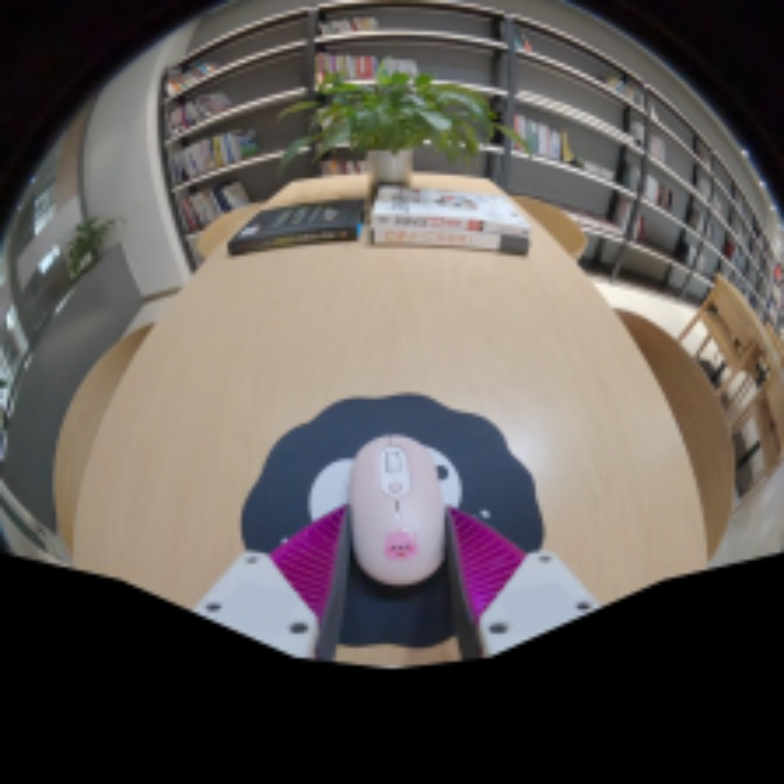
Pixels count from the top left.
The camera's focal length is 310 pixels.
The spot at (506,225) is 5 cm above the tabletop.
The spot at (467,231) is 3 cm above the tabletop.
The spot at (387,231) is 3 cm above the tabletop.
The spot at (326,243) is 0 cm above the tabletop.
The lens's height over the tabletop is 22 cm.
